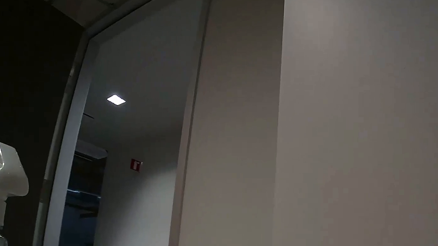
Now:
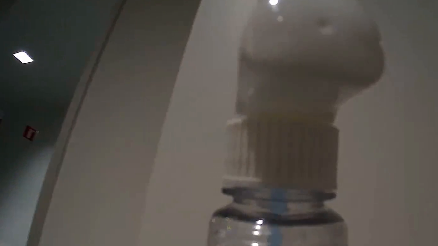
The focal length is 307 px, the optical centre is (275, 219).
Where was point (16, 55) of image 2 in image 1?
[110, 99]
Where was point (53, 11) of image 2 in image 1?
[133, 54]
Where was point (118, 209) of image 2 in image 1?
[238, 206]
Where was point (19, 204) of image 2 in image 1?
[138, 227]
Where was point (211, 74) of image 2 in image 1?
[305, 80]
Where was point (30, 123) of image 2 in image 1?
[133, 156]
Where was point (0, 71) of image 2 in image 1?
[96, 115]
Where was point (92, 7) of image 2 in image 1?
[166, 42]
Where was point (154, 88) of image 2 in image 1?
[248, 102]
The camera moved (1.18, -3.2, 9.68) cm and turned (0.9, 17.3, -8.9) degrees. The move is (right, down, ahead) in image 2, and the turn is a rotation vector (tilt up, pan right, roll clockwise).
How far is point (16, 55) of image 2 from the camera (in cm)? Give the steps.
Same point in image 1: (110, 99)
Lens distortion: too large to triangulate
Depth by eye ≈ 210.1 cm
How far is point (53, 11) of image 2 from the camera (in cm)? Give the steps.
Same point in image 1: (133, 54)
Lens distortion: too large to triangulate
Depth by eye ≈ 168.4 cm
